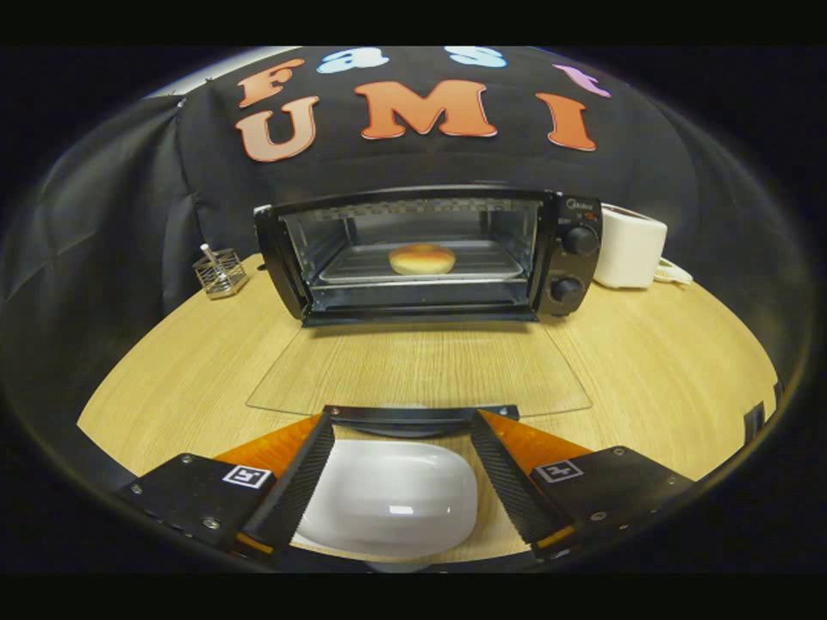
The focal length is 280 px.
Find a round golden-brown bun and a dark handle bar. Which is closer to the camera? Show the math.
Round golden-brown bun: at (422, 258), depth ≈ 31.9 cm
Dark handle bar: at (413, 415), depth ≈ 19.6 cm
Compare the depths: 19.6 < 31.9
Answer: dark handle bar
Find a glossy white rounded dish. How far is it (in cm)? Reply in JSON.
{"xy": [392, 504], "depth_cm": 16.3}
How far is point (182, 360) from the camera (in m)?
0.353
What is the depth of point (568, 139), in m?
0.496
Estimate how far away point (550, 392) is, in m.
0.237
